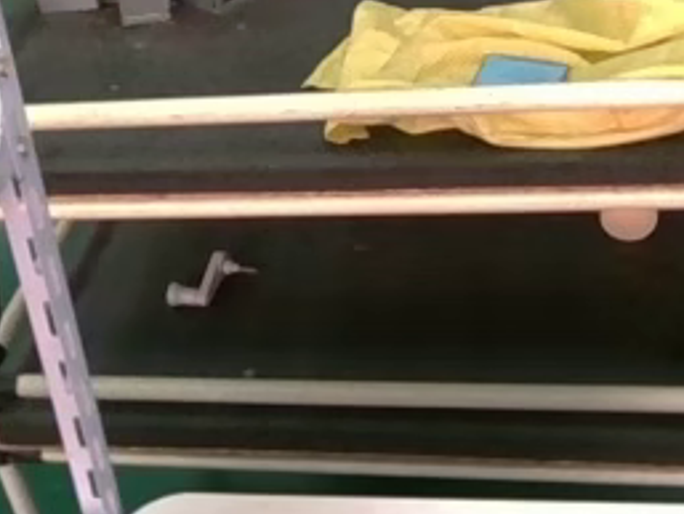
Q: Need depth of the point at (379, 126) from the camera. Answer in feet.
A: roughly 4.0 ft
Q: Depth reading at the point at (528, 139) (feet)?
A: roughly 3.8 ft
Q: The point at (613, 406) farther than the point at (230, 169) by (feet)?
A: roughly 0.6 ft
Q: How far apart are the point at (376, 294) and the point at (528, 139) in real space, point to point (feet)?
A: roughly 1.6 ft
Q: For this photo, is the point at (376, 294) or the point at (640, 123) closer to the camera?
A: the point at (640, 123)
